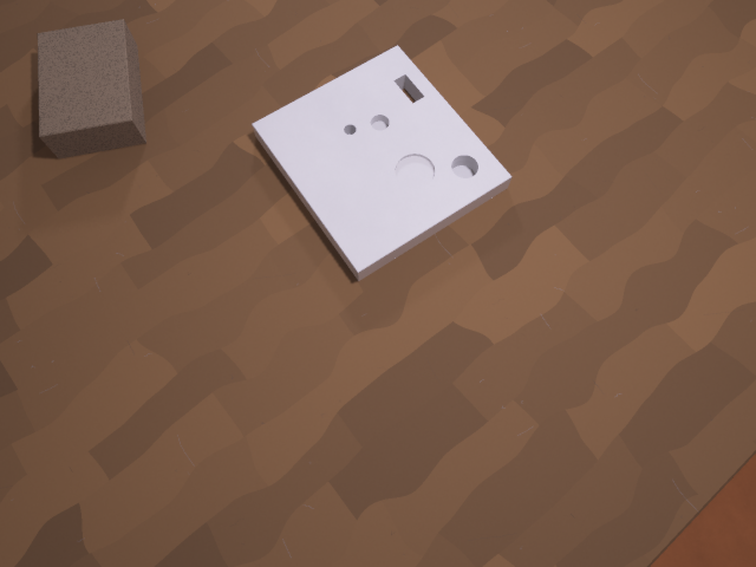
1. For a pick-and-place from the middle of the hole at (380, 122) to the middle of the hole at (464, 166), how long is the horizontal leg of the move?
8 centimetres
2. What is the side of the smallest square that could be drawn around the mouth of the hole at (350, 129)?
1 centimetre
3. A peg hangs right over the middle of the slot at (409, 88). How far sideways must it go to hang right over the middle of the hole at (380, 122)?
4 centimetres
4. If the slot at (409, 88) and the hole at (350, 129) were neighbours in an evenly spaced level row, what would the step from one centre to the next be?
6 centimetres
